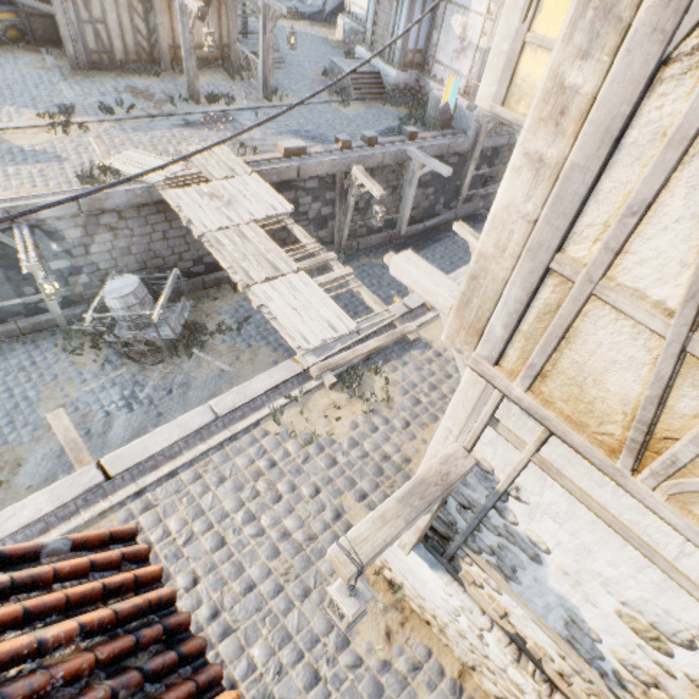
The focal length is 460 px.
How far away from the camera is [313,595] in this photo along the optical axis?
581 cm

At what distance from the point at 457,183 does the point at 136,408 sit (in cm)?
1413

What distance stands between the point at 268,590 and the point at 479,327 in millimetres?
4564

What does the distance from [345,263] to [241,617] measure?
12660 mm

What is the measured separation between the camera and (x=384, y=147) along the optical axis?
15504mm

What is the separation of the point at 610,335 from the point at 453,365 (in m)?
6.51

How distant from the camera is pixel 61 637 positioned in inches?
90.9

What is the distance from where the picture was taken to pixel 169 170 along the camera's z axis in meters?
12.2

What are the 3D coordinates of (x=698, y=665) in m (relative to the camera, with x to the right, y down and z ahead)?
(2.50, 2.26, 3.24)

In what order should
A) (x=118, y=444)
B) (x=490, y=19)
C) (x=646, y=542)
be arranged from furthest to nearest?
(x=490, y=19)
(x=118, y=444)
(x=646, y=542)

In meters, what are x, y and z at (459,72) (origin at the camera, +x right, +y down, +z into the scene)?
(3.94, -9.96, 16.96)

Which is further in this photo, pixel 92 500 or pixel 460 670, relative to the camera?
pixel 92 500

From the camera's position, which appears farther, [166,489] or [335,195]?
[335,195]

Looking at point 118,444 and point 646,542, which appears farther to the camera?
point 118,444

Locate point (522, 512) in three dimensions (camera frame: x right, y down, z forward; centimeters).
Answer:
(150, 142, 396)

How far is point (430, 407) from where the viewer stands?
8.20 m

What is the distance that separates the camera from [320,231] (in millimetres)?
15871

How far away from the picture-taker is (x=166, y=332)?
1178 cm

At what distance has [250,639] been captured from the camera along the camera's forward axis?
540 centimetres

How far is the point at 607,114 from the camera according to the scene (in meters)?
2.09

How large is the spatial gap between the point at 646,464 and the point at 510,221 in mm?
1631

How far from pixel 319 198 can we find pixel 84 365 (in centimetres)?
857

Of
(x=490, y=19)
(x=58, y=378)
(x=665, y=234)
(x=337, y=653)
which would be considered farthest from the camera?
(x=490, y=19)
